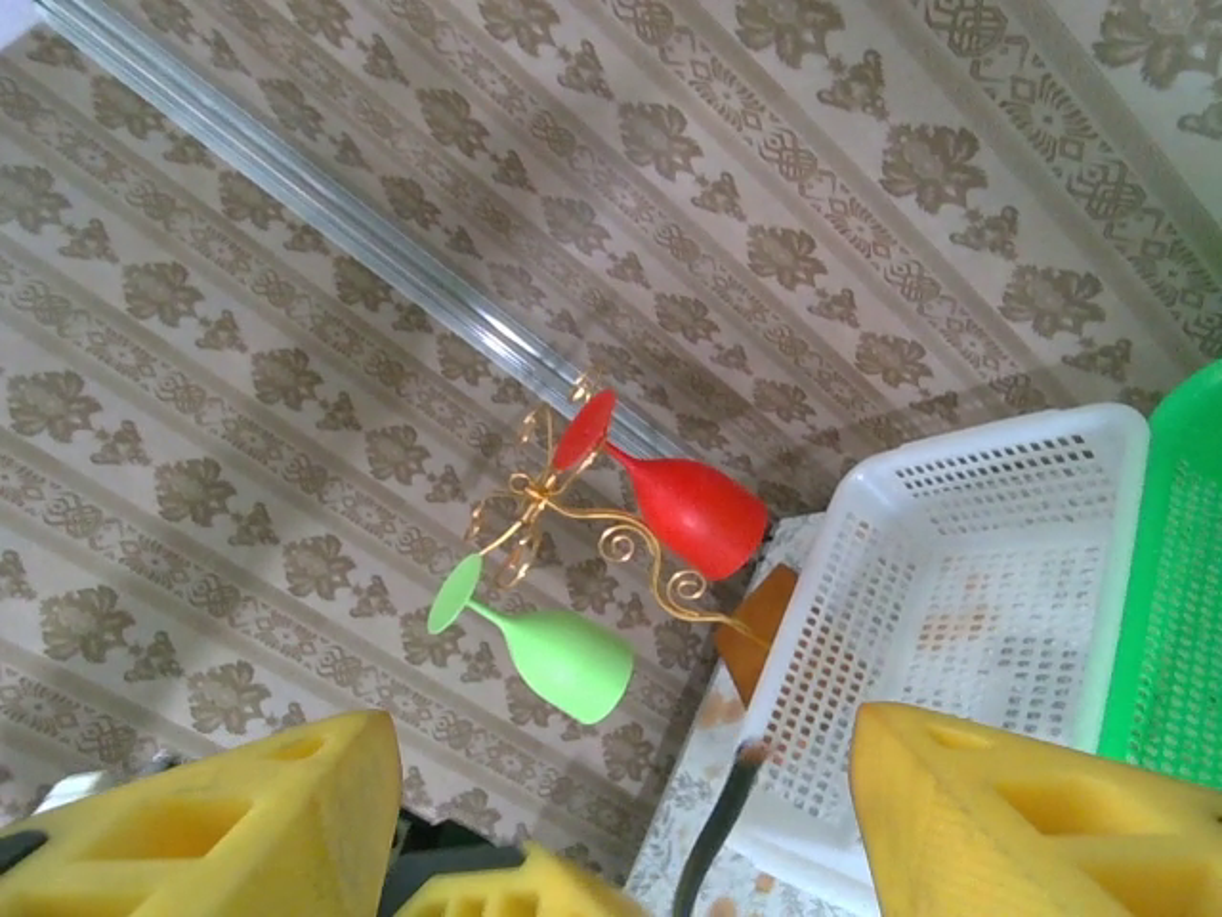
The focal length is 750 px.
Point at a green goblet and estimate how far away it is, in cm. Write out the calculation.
Position in the image: (575, 663)
Endpoints: (442, 585), (624, 693)
Span in pixels = √((624 − 442)² + (693 − 585)²) = 212 px
Physical span ≈ 18.5 cm
Depth = focal length × physical span ÷ span in pixels = 750 × 18.5 ÷ 212 = 65.4 cm
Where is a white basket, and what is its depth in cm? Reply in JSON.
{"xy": [961, 591], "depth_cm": 62.5}
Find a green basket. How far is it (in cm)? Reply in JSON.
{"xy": [1165, 698], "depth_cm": 39.6}
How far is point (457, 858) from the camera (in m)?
0.175
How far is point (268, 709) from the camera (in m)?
0.695
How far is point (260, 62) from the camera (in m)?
0.678
